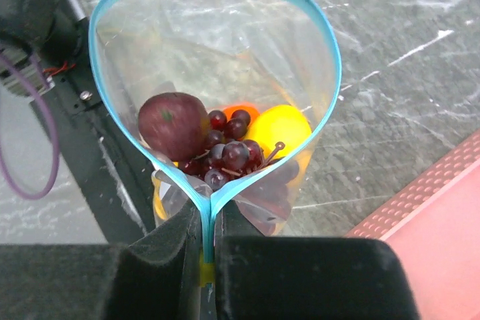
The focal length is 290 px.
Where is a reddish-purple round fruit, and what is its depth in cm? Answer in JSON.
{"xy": [235, 153], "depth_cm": 21.3}
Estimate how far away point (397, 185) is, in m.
0.389
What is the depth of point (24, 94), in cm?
39.6
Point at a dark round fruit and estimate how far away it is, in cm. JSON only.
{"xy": [237, 127], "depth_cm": 26.0}
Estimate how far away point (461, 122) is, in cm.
38.7
